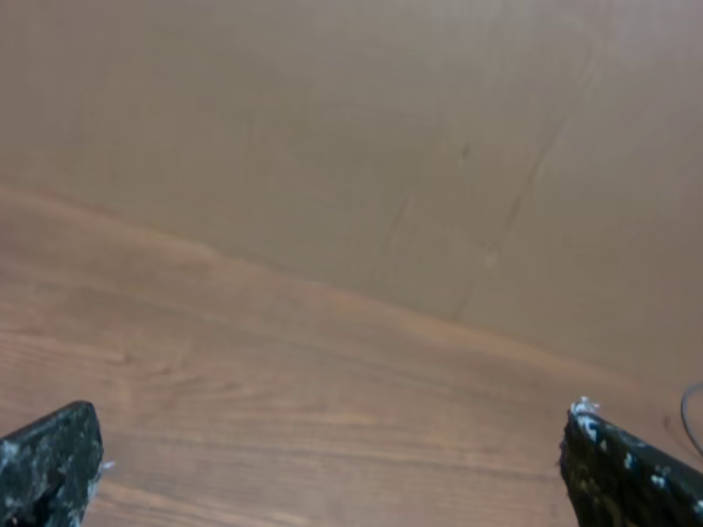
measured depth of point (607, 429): 8.4 cm.
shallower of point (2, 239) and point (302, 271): Point (2, 239).
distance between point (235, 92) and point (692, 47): 55.7 cm.
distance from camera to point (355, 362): 52.8 cm.
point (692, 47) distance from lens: 58.5 cm.
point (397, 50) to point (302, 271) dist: 30.8 cm.
